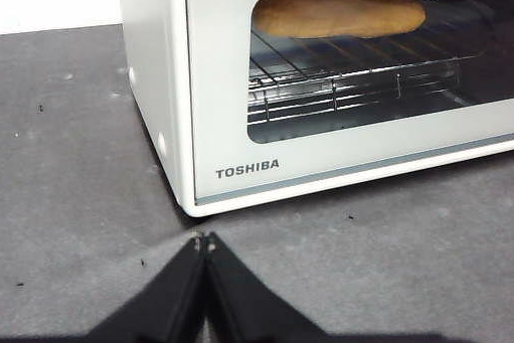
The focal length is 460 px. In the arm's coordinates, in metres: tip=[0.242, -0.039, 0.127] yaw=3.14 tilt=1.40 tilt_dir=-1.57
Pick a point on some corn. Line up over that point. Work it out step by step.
Corn: at (338, 14)
Where the gripper would land: below the image
Error right in the image ≈ 0.102 m
Error up in the image ≈ 0.258 m
Image right, in the arm's axes = (cos(yaw), sin(yaw)) = (cos(3.14), sin(3.14)) = (-1.000, 0.002)
Image up, in the arm's axes = (-sin(yaw), cos(yaw)) = (-0.002, -1.000)
Move = error right × image right + error up × image up = 0.102 × (-1.000, 0.002) + 0.258 × (-0.002, -1.000) = (-0.103, -0.258) m
New position = tip + move = (0.242, -0.039) + (-0.103, -0.258) = (0.139, -0.297) m
Length of the move = √((-0.103)² + (-0.258)²) = 0.278 m
Lined up already (within 0.02 m)? 0.278 ≥ 0.02, so no
